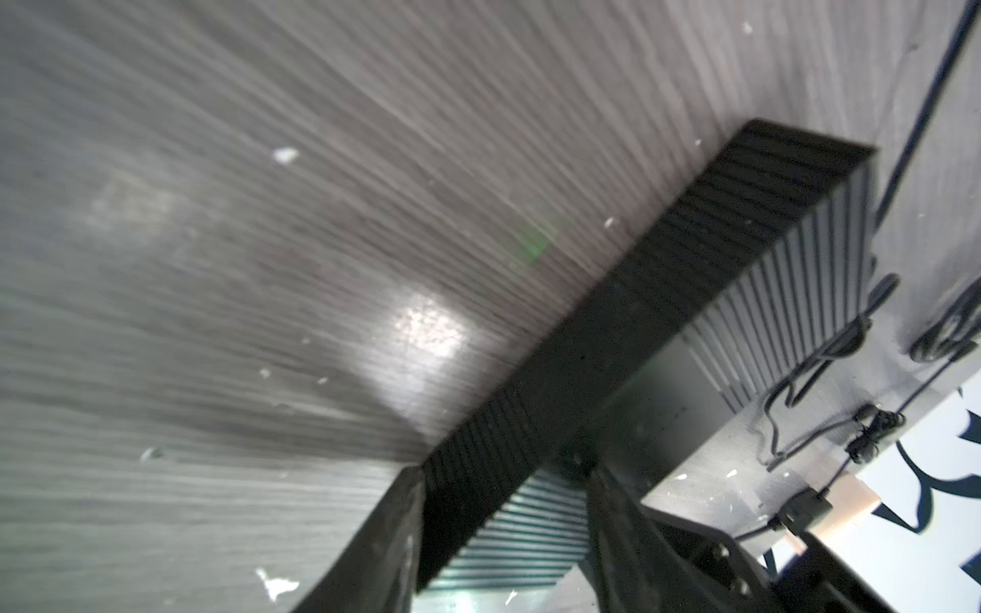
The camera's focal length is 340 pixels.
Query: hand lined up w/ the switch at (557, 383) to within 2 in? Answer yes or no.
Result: Yes.
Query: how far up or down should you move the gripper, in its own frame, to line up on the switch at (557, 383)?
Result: 1.1 in up.
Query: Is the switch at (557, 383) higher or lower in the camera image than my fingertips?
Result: Higher.
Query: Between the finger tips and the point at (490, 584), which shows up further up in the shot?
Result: The finger tips.
